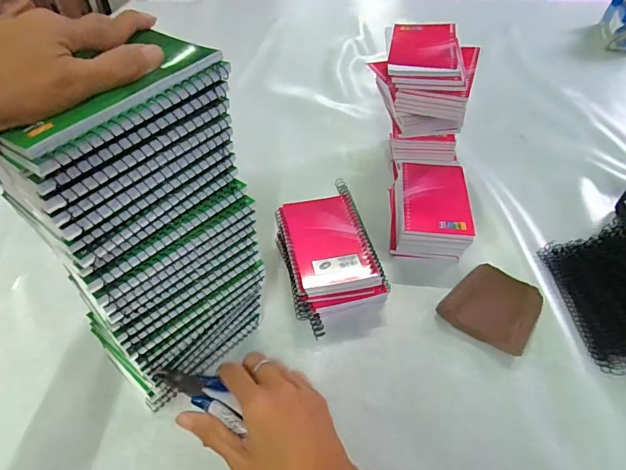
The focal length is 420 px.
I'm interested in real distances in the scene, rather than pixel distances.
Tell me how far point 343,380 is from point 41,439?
278 millimetres

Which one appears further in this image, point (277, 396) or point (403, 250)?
point (403, 250)

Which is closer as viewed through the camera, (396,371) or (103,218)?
(103,218)

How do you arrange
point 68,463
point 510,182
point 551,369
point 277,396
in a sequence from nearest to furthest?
point 277,396
point 68,463
point 551,369
point 510,182

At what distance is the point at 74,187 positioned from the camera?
8.74 inches

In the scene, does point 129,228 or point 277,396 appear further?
point 277,396

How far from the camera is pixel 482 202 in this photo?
0.60m

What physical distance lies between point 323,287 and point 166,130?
0.24 meters

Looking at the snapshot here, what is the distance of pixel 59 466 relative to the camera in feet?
1.19

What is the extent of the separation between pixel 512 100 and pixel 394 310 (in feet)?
1.72

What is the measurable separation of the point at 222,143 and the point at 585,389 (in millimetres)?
402

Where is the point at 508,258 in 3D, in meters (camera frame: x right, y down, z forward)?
(0.241, 0.029, 0.522)

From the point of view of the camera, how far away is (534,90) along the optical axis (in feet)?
2.65

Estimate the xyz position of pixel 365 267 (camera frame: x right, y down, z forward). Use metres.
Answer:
(0.056, 0.035, 0.447)

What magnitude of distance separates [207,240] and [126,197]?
0.230 feet

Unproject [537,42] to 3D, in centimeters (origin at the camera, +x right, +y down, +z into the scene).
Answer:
(53.9, -46.1, 101.5)

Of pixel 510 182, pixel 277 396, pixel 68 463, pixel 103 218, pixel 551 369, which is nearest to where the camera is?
pixel 103 218

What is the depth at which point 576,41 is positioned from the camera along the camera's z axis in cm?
99.5

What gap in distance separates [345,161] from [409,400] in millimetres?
391

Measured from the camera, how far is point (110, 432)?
0.38 metres

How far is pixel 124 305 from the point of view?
11.22 inches

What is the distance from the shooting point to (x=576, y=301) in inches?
18.39

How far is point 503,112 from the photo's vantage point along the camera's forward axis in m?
0.76
